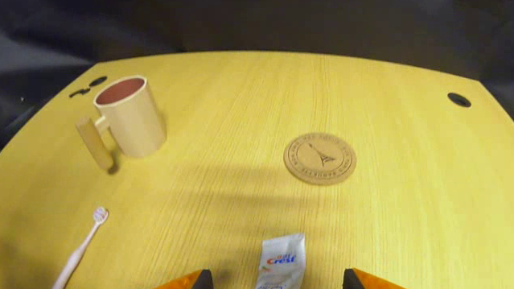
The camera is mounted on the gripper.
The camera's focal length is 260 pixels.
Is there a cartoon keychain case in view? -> nope
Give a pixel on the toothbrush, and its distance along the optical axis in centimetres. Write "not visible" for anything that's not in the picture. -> <73, 261>, 21.9 centimetres
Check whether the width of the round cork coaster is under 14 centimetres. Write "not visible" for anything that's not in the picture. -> yep
